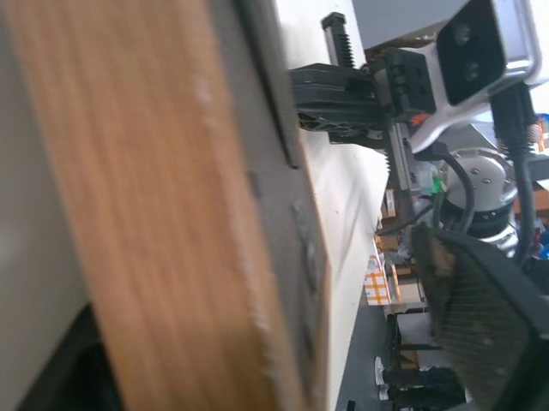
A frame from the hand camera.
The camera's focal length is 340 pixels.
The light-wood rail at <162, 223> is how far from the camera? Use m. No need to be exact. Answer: 0.05 m.
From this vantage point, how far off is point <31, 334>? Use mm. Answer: 61 mm.
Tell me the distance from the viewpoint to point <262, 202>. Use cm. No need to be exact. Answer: 6 cm.
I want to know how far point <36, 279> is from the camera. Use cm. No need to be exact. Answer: 6 cm.
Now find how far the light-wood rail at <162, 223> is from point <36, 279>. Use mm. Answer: 33 mm.
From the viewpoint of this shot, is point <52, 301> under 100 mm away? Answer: Yep.
